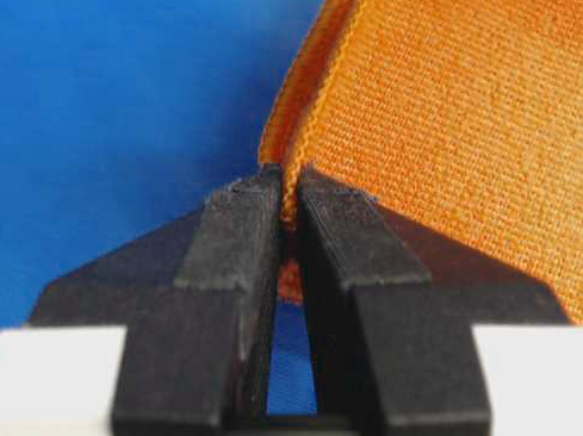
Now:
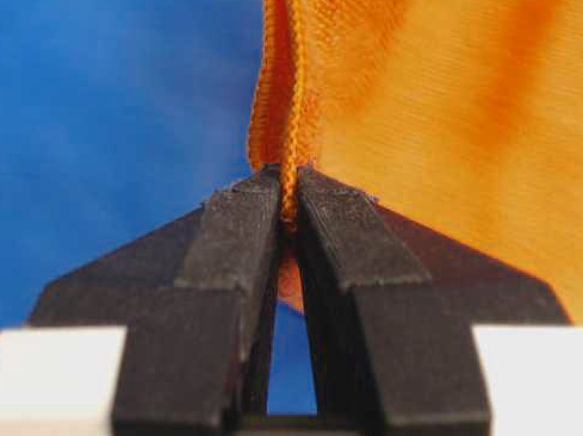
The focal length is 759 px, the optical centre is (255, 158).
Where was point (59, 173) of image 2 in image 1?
[162, 124]
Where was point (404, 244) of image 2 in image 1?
on the gripper
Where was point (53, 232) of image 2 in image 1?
[147, 206]
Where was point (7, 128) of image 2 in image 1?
[95, 53]
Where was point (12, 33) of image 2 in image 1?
out of view
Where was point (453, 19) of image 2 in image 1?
out of view
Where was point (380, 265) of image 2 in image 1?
on the gripper
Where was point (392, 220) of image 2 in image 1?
on the gripper
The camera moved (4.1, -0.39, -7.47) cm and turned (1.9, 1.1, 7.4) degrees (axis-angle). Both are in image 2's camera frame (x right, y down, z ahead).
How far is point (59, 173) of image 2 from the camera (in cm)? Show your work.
Match in image 1: (162, 124)
Lens distortion: small
Without the rotation = (162, 124) rotated by (-1.9, -1.1, -7.4) degrees = (145, 162)
Parallax in x = 145 - 59 = 86 px
Pixels from centre = 145 - 255 = -110 px
Depth = (focal length · move right - pixels from centre · move ahead) / parallax = (759 · 4.1 - (-110) · (-7.47)) / 86 = (3111.9 - 821.7) / 86 = 2290.2 / 86 = 26.6 cm
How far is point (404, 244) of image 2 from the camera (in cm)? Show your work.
Match in image 1: it moves with the camera, so can't triangulate
Depth ≈ 9.6 cm
